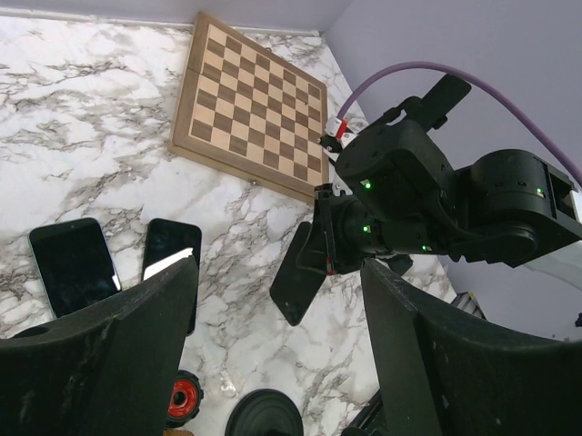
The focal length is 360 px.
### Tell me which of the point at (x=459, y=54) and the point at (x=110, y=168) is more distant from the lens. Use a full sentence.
Ranking the point at (x=459, y=54) and the point at (x=110, y=168) by depth, the farther comes out as the point at (x=459, y=54).

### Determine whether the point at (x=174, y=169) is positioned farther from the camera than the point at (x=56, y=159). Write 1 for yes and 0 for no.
1

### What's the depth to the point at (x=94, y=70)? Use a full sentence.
From where the picture was taken, the point at (x=94, y=70) is about 48.6 cm away.

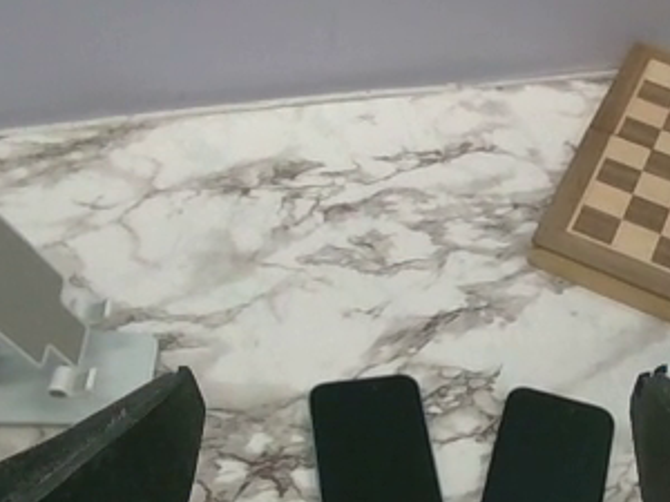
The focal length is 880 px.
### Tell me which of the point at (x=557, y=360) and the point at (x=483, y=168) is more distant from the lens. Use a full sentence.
Ranking the point at (x=557, y=360) and the point at (x=483, y=168) by depth, the farther comes out as the point at (x=483, y=168).

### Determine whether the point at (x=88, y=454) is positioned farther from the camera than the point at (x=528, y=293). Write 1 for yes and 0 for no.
0

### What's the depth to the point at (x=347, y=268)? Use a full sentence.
From where the picture was taken, the point at (x=347, y=268) is about 63.0 cm away.

